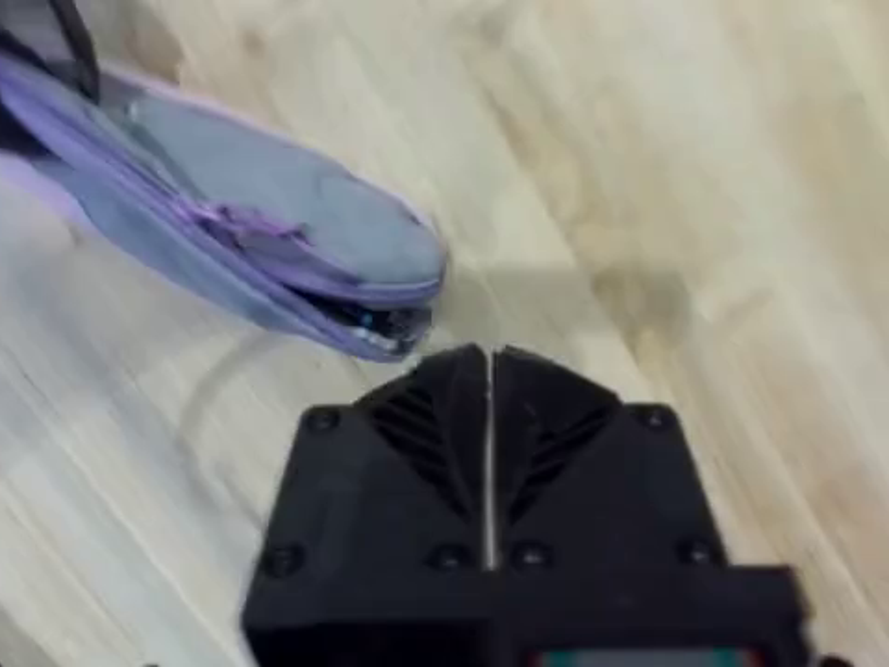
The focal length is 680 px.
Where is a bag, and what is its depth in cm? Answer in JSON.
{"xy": [243, 213], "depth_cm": 26.3}
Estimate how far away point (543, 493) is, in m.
0.147
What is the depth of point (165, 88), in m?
0.305
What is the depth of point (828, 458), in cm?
40.5
